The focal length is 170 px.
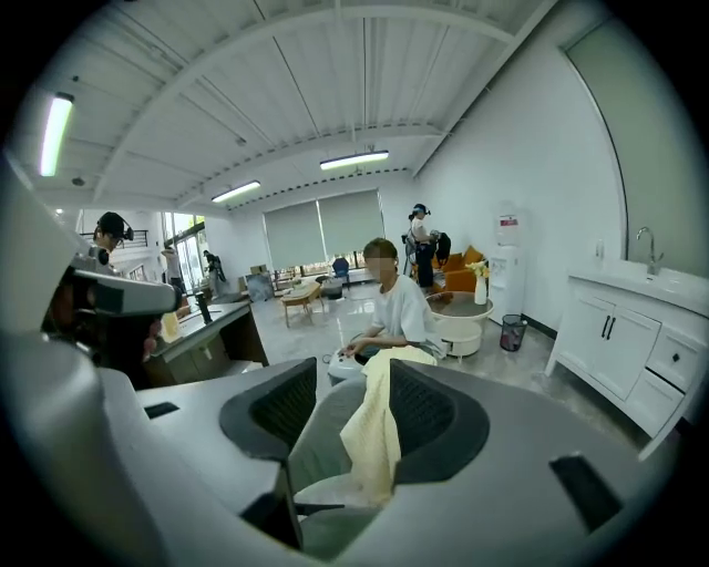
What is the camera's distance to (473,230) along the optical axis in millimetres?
2148

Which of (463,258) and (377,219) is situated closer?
(463,258)

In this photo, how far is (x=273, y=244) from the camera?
455.0 centimetres

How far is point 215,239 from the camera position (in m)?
4.547

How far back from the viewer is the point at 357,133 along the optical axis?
6.866 ft

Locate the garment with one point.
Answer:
(374, 434)

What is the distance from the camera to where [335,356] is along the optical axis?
4.109 ft

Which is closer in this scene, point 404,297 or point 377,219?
point 404,297

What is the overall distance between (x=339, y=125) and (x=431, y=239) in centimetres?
218.7

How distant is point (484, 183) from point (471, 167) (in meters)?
0.373

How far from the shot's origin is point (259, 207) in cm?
421.7

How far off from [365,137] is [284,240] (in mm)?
3425

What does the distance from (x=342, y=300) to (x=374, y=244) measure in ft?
8.401

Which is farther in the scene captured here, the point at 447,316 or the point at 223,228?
the point at 223,228

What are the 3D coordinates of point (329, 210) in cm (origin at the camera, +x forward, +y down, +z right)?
(433.8, -193.1, -69.6)

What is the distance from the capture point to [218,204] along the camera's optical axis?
11.936 feet

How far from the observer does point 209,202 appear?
3.291 meters

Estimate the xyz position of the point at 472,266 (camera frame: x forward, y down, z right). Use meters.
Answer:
(1.180, -0.123, 0.940)
